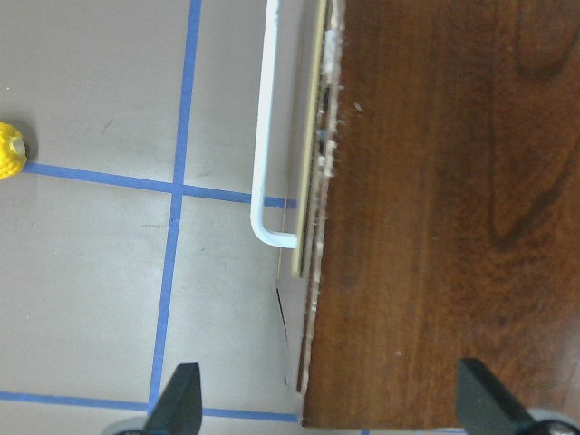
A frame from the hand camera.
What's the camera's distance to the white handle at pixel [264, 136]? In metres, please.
Estimated at 0.294 metres.
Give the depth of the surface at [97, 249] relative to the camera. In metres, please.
The camera is 0.417 metres from the surface at [97, 249].
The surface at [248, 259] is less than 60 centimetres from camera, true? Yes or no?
Yes
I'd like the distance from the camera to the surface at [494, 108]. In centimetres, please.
I'd say 21.7 centimetres.
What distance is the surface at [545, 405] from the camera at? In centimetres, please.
Somewhere near 25.3 centimetres.
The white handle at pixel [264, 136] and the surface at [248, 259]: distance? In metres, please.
Somewhere around 0.173 metres.
